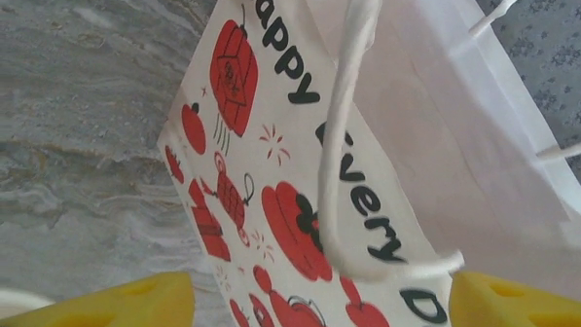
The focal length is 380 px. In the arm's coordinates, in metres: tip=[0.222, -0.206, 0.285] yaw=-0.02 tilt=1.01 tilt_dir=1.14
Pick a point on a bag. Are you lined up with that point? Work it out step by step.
Bag: at (293, 125)
Where the gripper would land if lowered vertically: (141, 316)
Offset right in the picture: about 0.014 m
Offset up in the picture: about 0.070 m
Picture right, in the arm's axes = (cos(yaw), sin(yaw)) = (cos(-0.02), sin(-0.02)) = (1.000, -0.020)
Picture up, in the arm's axes = (-sin(yaw), cos(yaw)) = (0.020, 1.000)
Move = offset right * picture right + offset up * picture up = 0.014 * (1.000, -0.020) + 0.070 * (0.020, 1.000) = (0.015, 0.070) m
Target = tip + move = (0.222, -0.206) + (0.015, 0.070) = (0.237, -0.136) m
Distance to move = sqrt(0.015^2 + 0.070^2) = 0.072 m
Lined up (within 0.02 m)? 0.072 >= 0.02, so no
